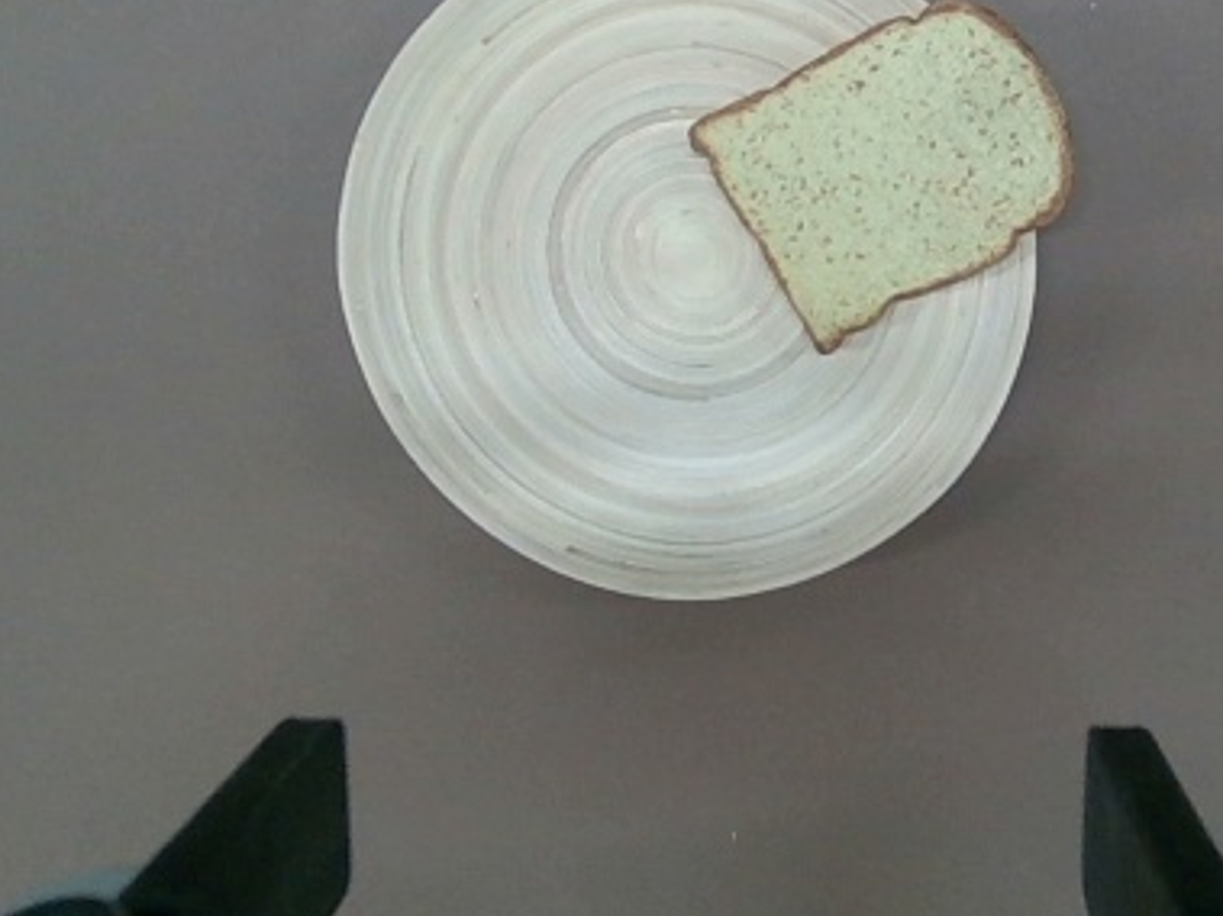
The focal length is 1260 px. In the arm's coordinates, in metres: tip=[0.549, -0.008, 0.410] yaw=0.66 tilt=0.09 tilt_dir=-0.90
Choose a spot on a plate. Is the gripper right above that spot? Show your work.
Plate: at (563, 295)
Spot straight below the gripper: (776, 267)
Offset right in the image ≈ -0.097 m
Offset up in the image ≈ -0.014 m
Image right, in the arm's axes = (cos(yaw), sin(yaw)) = (cos(0.66), sin(0.66)) = (0.790, 0.613)
Image up, in the arm's axes = (-sin(yaw), cos(yaw)) = (-0.613, 0.790)
Move = offset right × image right + offset up × image up = -0.097 × (0.790, 0.613) + (-0.014) × (-0.613, 0.790) = (-0.068, -0.071) m
Goal = tip + move = (0.549, -0.008) + (-0.068, -0.071) = (0.481, -0.079) m
Distance to move = √((-0.068)² + (-0.071)²) = 0.098 m
Lined up (within 0.02 m)? 0.098 ≥ 0.02, so no
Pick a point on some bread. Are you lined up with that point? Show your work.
Bread: at (892, 172)
Spot straight below the gripper: (776, 267)
Offset right in the image ≈ 0.049 m
Offset up in the image ≈ 0.042 m
Image right, in the arm's axes = (cos(yaw), sin(yaw)) = (cos(0.66), sin(0.66)) = (0.790, 0.613)
Image up, in the arm's axes = (-sin(yaw), cos(yaw)) = (-0.613, 0.790)
Move = offset right × image right + offset up × image up = 0.049 × (0.790, 0.613) + 0.042 × (-0.613, 0.790) = (0.013, 0.063) m
Goal = tip + move = (0.549, -0.008) + (0.013, 0.063) = (0.562, 0.055) m
Distance to move = √(0.013² + 0.063²) = 0.064 m
Lined up (within 0.02 m)? 0.064 ≥ 0.02, so no
